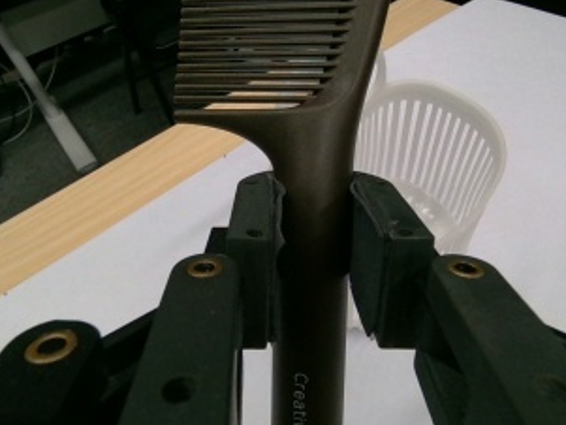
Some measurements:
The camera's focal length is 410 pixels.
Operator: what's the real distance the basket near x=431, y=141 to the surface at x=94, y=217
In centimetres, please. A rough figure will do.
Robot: Around 29 centimeters
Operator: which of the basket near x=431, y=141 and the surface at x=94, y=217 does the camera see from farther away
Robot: The surface at x=94, y=217
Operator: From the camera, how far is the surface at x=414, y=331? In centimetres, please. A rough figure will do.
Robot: Around 8 centimeters
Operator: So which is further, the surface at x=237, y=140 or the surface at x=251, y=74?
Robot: The surface at x=237, y=140
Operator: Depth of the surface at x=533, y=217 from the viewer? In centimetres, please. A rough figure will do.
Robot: Around 29 centimeters
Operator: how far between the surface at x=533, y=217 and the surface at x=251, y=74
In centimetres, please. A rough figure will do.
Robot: Around 28 centimeters
